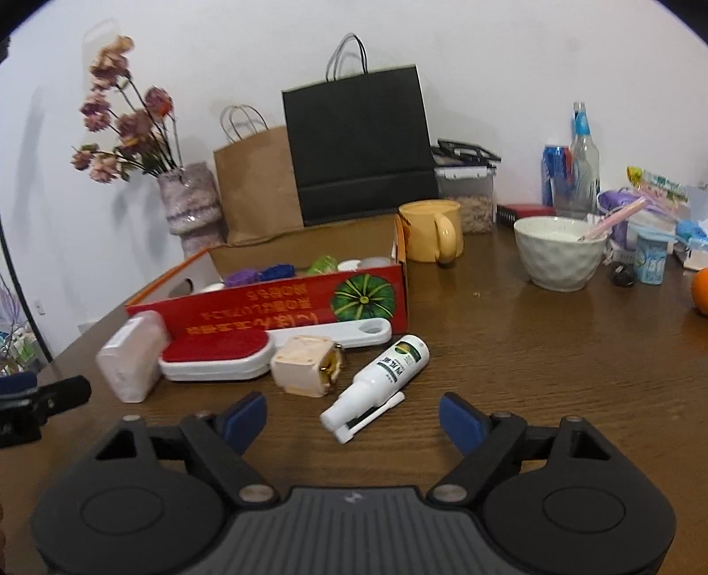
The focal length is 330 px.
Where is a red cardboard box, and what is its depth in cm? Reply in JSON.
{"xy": [283, 310], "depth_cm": 30.9}
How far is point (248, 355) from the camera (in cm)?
27.8
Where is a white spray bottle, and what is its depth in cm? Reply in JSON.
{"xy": [381, 381], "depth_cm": 22.2}
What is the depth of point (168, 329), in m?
0.33
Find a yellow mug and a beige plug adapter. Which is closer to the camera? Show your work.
Yellow mug: at (434, 230), depth ≈ 44.5 cm
Beige plug adapter: at (308, 365), depth ≈ 24.0 cm
Depths: 24.0 < 44.5
Answer: beige plug adapter
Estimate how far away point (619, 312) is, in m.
0.27
